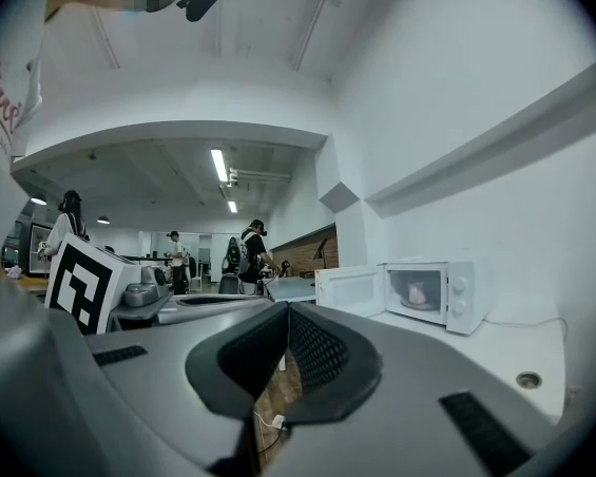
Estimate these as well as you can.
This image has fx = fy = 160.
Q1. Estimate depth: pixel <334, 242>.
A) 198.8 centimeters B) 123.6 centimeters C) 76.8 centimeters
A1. A

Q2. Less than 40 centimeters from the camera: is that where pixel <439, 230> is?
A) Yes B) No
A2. B

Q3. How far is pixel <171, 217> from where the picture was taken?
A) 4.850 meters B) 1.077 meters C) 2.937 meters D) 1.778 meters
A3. A

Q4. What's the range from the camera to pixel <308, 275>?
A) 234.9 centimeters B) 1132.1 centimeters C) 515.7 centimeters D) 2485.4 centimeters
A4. A

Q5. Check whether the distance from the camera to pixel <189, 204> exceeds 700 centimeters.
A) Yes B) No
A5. B

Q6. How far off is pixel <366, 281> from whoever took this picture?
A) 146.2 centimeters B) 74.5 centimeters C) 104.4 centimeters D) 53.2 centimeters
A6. B

